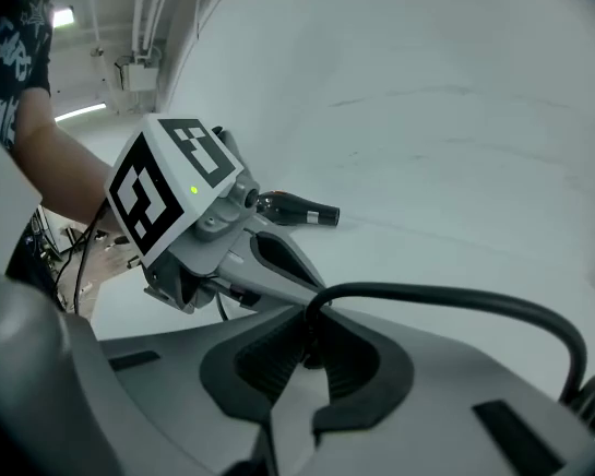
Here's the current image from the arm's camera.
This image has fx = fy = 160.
Relative to the camera, is the surface at 378,143 nearer than the surface at 176,296?
Options: Yes | No
No
Relative to the camera, is the surface at 308,121 nearer than the surface at 192,333?
Options: Yes | No
No
Relative to the camera, is the surface at 412,120 nearer than the surface at 194,204?
Options: No | Yes
No
The surface at 312,169 is how far from the camera?
Options: 474 millimeters | 299 millimeters | 753 millimeters
474 millimeters
Tell me the distance between the surface at 308,121 and the surface at 312,169.
Options: 215 millimeters | 66 millimeters | 145 millimeters | 97 millimeters
145 millimeters
Now find how far the surface at 192,333 is from the surface at 412,120.
Options: 831 millimeters | 1579 millimeters | 438 millimeters | 231 millimeters
438 millimeters
How much is the distance from the surface at 194,204 to the surface at 378,143?
Options: 388 millimeters | 625 millimeters
388 millimeters
